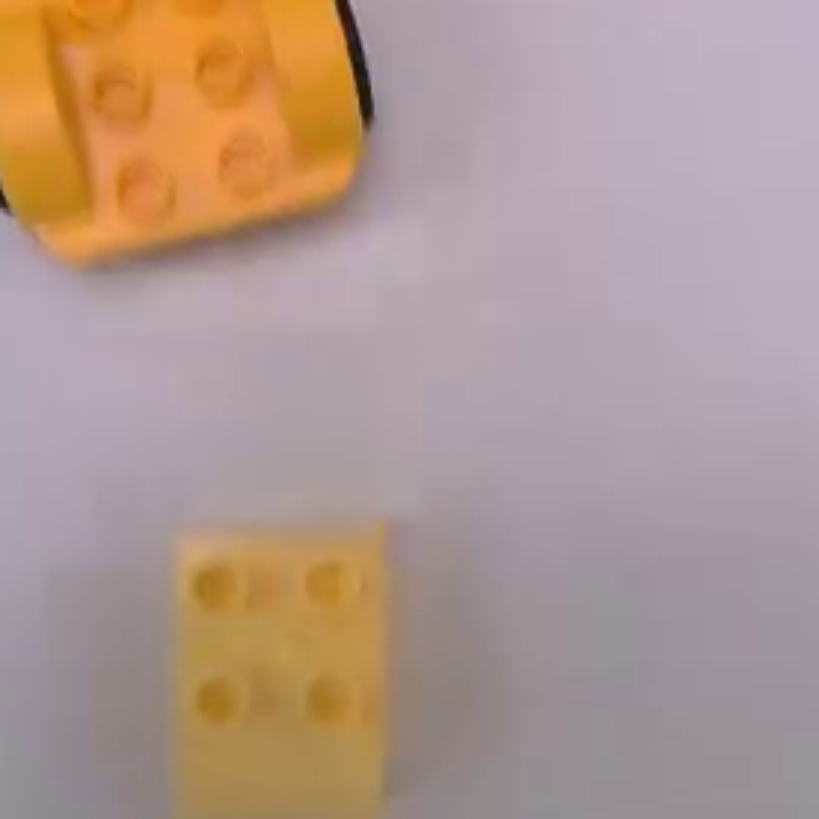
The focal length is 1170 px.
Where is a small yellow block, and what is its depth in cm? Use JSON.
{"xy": [280, 683], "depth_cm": 16.6}
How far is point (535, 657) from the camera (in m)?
0.193
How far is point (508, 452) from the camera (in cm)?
19.8
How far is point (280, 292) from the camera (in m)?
0.198
